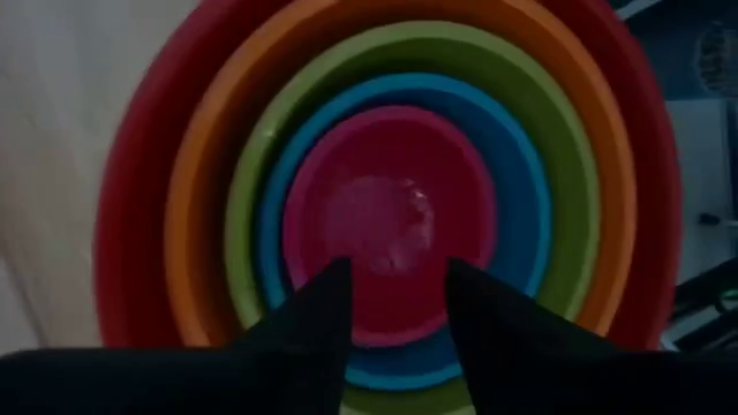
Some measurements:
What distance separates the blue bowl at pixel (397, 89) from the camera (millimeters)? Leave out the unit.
166
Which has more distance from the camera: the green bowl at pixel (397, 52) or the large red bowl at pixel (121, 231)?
green bowl
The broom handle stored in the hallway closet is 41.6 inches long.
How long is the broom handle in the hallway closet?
The broom handle is 41.6 inches long.
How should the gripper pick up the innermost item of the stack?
Gently pinch its rim.
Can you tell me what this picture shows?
A dim view from above looks down past a gripper at a nested stack of brightly colored items on a pale surface.
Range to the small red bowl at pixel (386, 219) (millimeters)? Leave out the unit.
200
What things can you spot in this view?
There are colorful nested bowls, a pale wooden-looking surface and two dark gripper fingers.
